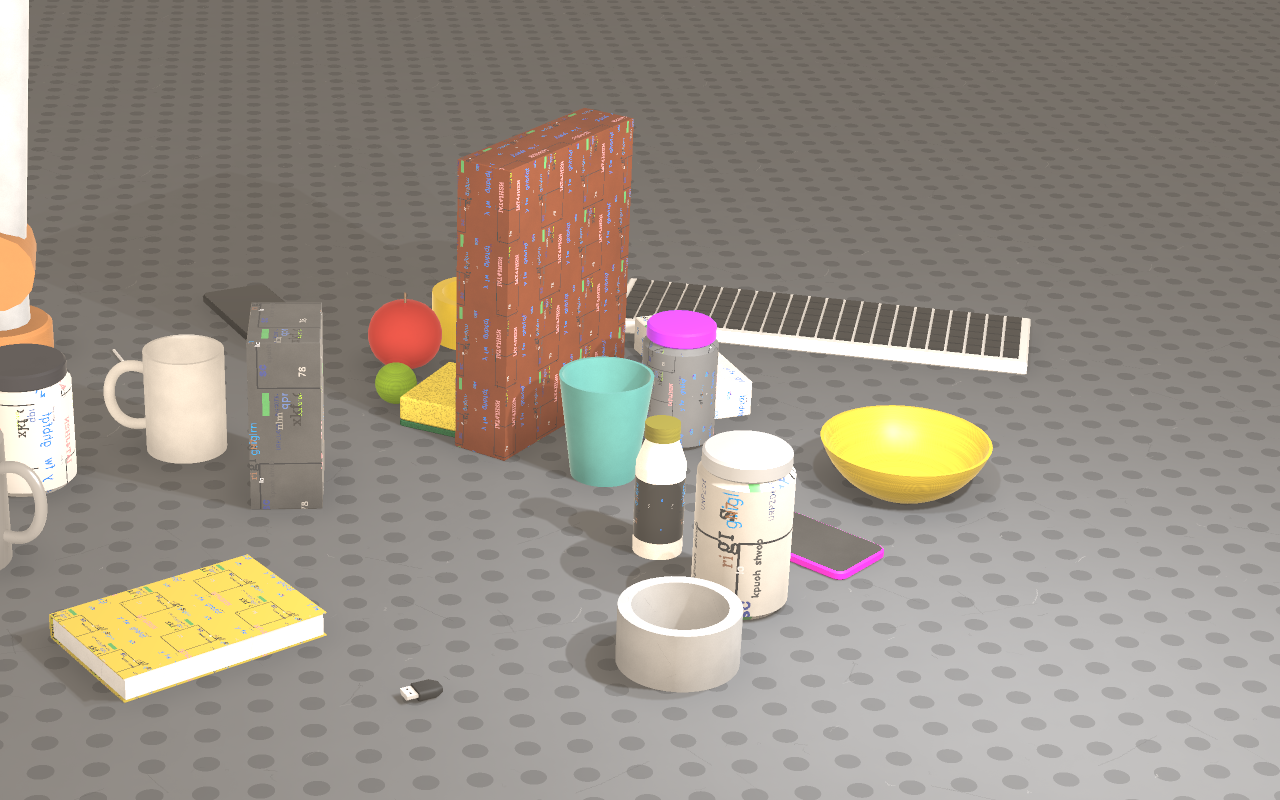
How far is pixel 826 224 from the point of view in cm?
276.7

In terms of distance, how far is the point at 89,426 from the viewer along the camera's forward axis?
2.156m

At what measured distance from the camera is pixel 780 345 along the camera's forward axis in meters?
2.394

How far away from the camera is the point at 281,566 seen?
191.8cm

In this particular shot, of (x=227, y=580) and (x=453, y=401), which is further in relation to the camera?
(x=453, y=401)

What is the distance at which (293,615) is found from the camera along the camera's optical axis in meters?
1.801

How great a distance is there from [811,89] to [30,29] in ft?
3.793

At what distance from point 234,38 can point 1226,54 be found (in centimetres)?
150.9

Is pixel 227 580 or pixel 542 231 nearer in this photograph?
pixel 227 580

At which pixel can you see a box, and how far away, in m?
(285, 405), 1.976 m

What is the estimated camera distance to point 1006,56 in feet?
11.530

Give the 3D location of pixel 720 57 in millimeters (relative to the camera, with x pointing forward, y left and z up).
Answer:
(3443, -119, 507)

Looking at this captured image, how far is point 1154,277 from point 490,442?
2.976ft

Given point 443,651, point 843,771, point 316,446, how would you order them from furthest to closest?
point 316,446 > point 443,651 > point 843,771

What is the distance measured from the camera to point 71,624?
177.4 cm

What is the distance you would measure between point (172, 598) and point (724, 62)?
1796 mm

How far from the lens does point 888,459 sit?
7.034 ft

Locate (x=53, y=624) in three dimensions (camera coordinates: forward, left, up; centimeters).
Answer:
(179.1, 45.2, -17.3)
